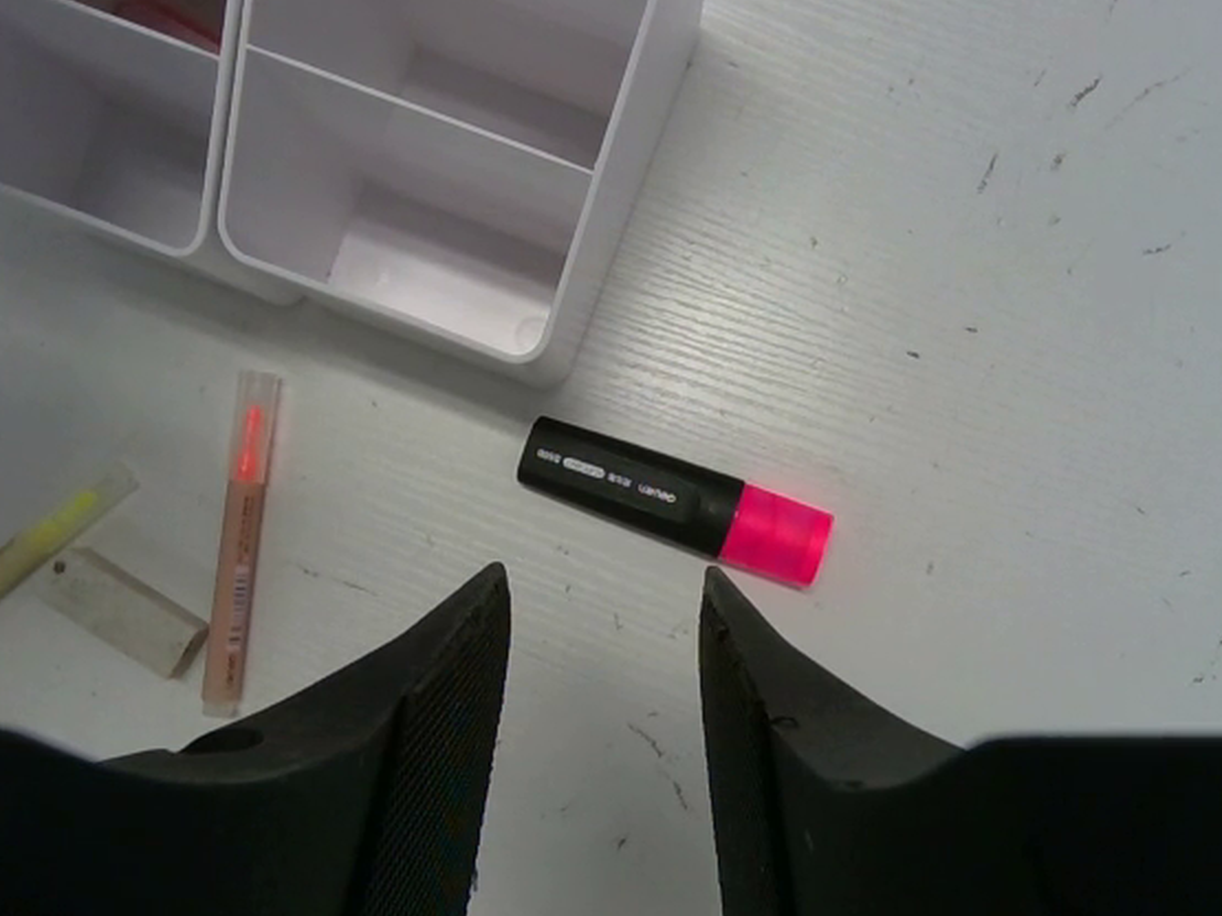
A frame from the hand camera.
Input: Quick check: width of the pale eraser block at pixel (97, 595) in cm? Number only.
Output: 2.3
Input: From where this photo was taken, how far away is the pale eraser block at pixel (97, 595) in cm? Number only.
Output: 29.1
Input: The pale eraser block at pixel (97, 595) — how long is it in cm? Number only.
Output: 5.8
